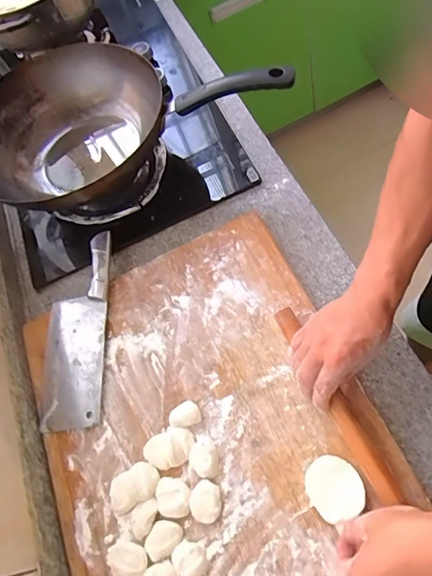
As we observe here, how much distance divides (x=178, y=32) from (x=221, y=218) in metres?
0.51

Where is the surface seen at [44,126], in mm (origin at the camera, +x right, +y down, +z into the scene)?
(-292, -280, 754)

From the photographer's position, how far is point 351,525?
422mm

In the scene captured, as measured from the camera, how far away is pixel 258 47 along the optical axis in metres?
1.30

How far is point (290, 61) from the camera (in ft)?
4.49

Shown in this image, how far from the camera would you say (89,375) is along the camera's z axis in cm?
60.8

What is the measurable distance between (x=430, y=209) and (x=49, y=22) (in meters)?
0.81

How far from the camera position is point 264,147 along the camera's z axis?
0.74 metres

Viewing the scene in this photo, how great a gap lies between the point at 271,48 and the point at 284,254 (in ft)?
3.26

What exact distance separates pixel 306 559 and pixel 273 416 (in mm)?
147

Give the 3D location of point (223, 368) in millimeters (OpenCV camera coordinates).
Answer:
(12, 104, 572)

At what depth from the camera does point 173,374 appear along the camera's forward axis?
1.934 ft

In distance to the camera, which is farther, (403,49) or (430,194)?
(403,49)

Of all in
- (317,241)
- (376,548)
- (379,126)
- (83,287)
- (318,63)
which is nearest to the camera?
(376,548)

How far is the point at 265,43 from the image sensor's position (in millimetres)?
1294

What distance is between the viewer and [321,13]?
127.1 cm

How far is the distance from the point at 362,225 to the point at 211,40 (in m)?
1.06

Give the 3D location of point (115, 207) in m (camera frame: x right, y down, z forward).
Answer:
(-0.168, -0.139, 0.742)

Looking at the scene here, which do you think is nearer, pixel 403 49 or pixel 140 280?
pixel 140 280

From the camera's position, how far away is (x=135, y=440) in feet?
1.85

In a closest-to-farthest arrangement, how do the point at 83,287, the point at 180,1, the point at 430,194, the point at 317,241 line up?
the point at 430,194, the point at 317,241, the point at 83,287, the point at 180,1

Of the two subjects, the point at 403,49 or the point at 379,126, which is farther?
the point at 379,126

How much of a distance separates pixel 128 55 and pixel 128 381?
52.1cm
